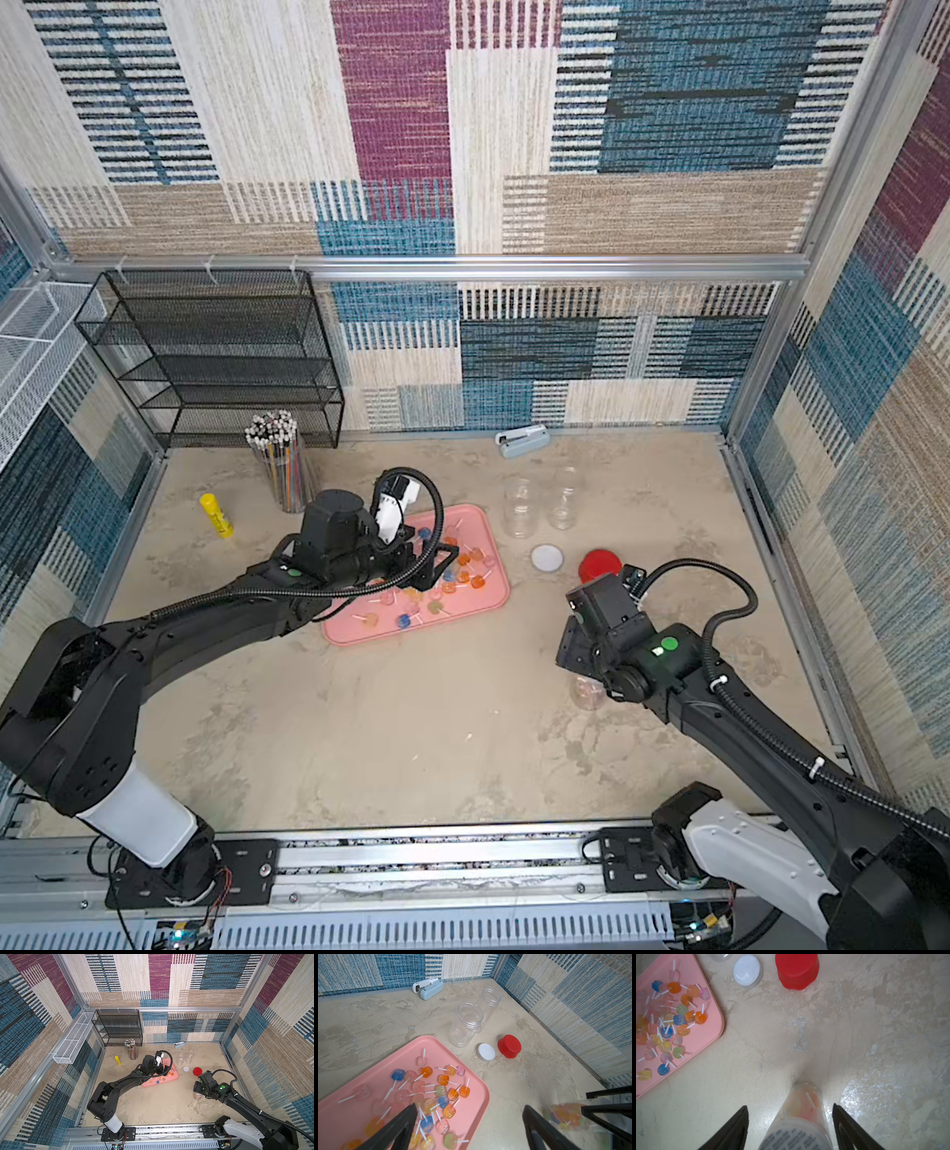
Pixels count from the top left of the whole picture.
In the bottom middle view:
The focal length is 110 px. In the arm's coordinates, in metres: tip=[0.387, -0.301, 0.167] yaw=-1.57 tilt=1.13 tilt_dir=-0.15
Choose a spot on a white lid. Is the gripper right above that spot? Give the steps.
White lid: pixel (486, 1051)
Where the gripper would land: (446, 1123)
Offset right in the image ≈ 0.094 m
Offset up in the image ≈ 0.165 m
Image right, in the arm's axes = (cos(yaw), sin(yaw)) = (cos(-1.57), sin(-1.57)) = (0.001, -1.000)
Image up, in the arm's axes = (-sin(yaw), cos(yaw)) = (1.000, 0.001)
Move = offset right × image right + offset up × image up = 0.094 × (0.001, -1.000) + 0.165 × (1.000, 0.001) = (0.165, -0.094) m
Target = tip + move = (0.387, -0.301) + (0.165, -0.094) = (0.552, -0.395) m
Length of the move = √(0.165² + (-0.094)²) = 0.190 m
Lined up (within 0.02 m)? 0.190 ≥ 0.02, so no
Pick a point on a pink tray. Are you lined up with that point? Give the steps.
Pink tray: pixel (476, 1106)
Where the gripper would land: (446, 1123)
Offset right in the image ≈ 0.061 m
Offset up in the image ≈ 0.031 m
Image right, in the arm's axes = (cos(yaw), sin(yaw)) = (cos(-1.57), sin(-1.57)) = (0.001, -1.000)
Image up, in the arm's axes = (-sin(yaw), cos(yaw)) = (1.000, 0.001)
Move = offset right × image right + offset up × image up = 0.061 × (0.001, -1.000) + 0.031 × (1.000, 0.001) = (0.031, -0.061) m
Target = tip + move = (0.387, -0.301) + (0.031, -0.061) = (0.418, -0.362) m
Length of the move = √(0.031² + (-0.061)²) = 0.068 m
Lined up (within 0.02 m)? 0.068 ≥ 0.02, so no
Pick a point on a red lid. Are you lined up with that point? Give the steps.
Red lid: pixel (509, 1045)
Where the gripper would land: (446, 1123)
Offset right in the image ≈ 0.164 m
Offset up in the image ≈ 0.190 m
Image right, in the arm's axes = (cos(yaw), sin(yaw)) = (cos(-1.57), sin(-1.57)) = (0.001, -1.000)
Image up, in the arm's axes = (-sin(yaw), cos(yaw)) = (1.000, 0.001)
Move = offset right × image right + offset up × image up = 0.164 × (0.001, -1.000) + 0.190 × (1.000, 0.001) = (0.190, -0.164) m
Target = tip + move = (0.387, -0.301) + (0.190, -0.164) = (0.577, -0.465) m
Length of the move = √(0.190² + (-0.164)²) = 0.251 m
Lined up (within 0.02 m)? 0.251 ≥ 0.02, so no
